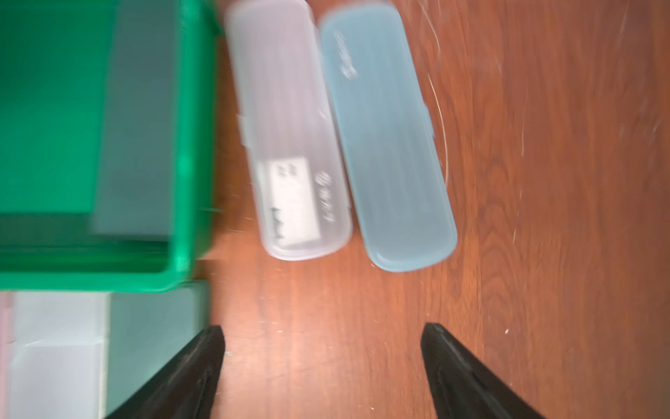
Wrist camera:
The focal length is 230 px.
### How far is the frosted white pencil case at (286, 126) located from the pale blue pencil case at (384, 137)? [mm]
87 millimeters

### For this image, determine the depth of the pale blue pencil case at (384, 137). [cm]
21.0 centimeters

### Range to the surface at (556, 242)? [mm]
209 millimeters

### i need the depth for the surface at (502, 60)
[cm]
21.9 centimeters

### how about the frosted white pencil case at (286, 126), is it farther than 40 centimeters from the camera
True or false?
False

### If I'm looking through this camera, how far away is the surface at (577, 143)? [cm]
21.5 centimeters

